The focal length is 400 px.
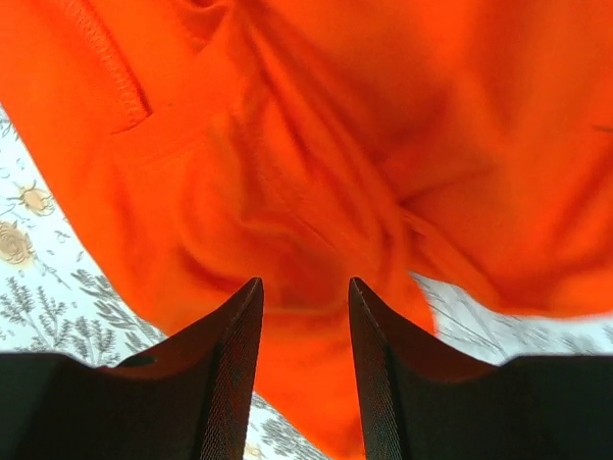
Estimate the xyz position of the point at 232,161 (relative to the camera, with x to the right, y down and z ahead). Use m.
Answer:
(-0.031, -0.029, 0.169)

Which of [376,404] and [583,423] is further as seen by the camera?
[376,404]

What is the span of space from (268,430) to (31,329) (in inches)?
6.72

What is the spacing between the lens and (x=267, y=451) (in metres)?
0.267

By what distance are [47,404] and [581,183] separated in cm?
19.4

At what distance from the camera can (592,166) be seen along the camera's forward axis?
163mm

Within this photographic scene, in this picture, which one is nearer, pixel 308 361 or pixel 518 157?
pixel 518 157

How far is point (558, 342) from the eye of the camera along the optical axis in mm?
204

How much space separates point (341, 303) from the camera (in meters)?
0.198

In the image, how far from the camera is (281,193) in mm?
182

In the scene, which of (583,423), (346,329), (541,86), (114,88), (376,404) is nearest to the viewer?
(583,423)

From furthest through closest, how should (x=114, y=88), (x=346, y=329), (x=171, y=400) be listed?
(x=346, y=329), (x=114, y=88), (x=171, y=400)

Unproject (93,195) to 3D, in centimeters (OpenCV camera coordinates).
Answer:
(-10.4, -1.7, 19.5)

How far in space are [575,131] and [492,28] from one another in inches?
2.10

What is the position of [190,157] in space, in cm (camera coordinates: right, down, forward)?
(-5.0, -3.1, 17.3)

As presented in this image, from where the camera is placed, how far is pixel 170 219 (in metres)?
0.187

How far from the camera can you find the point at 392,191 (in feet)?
0.589

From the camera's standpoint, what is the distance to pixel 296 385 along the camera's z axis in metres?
0.228

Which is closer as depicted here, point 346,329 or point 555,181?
point 555,181

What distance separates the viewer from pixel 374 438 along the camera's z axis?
0.287ft

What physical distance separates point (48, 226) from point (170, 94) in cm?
11.9

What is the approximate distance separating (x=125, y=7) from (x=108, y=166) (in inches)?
2.76

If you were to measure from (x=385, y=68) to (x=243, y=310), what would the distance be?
0.380 ft
